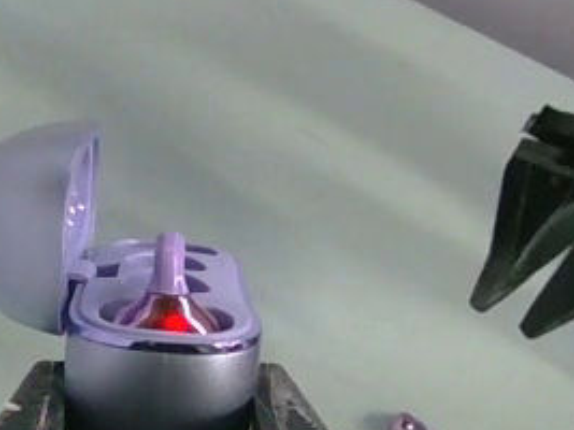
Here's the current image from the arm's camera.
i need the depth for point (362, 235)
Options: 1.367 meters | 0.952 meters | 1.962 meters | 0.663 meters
0.663 meters
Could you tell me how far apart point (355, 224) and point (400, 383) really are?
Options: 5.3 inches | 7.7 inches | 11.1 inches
5.3 inches
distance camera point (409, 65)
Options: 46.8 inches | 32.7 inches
32.7 inches
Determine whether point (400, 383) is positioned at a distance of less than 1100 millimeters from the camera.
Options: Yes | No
Yes
